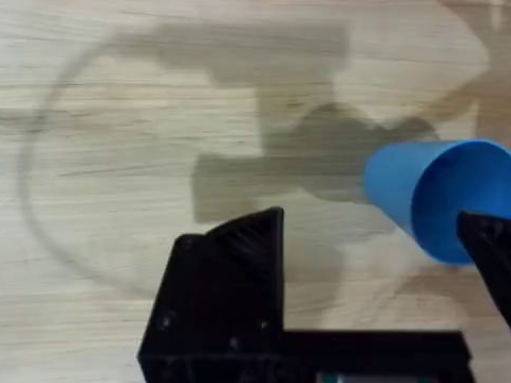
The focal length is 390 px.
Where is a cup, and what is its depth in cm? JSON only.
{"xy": [444, 197], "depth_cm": 28.7}
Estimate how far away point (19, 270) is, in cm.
28.8
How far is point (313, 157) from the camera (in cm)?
30.9
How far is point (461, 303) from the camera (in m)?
0.363
